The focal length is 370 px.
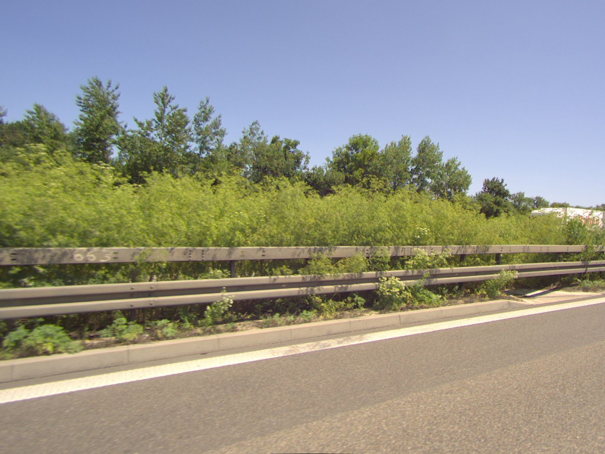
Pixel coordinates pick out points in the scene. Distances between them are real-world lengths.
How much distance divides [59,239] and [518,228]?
34.2 ft

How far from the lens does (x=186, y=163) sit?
30423 millimetres

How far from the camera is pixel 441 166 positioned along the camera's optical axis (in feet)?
149

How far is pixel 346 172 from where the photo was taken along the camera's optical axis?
4042 cm

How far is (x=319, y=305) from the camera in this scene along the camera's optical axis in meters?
6.03

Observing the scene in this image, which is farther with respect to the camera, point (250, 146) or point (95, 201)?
point (250, 146)

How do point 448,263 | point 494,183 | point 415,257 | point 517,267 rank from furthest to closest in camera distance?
point 494,183 > point 517,267 > point 448,263 > point 415,257

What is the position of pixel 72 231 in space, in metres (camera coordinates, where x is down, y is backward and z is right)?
(0.06, -4.84, -2.93)

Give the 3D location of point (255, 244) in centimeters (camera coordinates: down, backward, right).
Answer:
(26, -568, -72)

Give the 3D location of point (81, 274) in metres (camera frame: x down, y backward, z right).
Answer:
(0.60, -4.96, -2.88)

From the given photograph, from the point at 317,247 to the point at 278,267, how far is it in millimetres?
856

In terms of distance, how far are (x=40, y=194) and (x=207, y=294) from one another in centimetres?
244

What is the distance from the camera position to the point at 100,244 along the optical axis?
193 inches

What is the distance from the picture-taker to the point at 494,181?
2082 inches

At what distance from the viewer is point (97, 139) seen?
1186 inches

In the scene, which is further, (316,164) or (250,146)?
(316,164)

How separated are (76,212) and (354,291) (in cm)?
434

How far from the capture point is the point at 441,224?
7.77 meters

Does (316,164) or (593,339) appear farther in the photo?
(316,164)

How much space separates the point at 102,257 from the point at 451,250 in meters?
6.55

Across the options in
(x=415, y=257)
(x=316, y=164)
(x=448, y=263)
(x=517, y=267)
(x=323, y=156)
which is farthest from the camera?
(x=323, y=156)

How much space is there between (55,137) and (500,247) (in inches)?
1164

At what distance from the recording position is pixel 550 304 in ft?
24.8
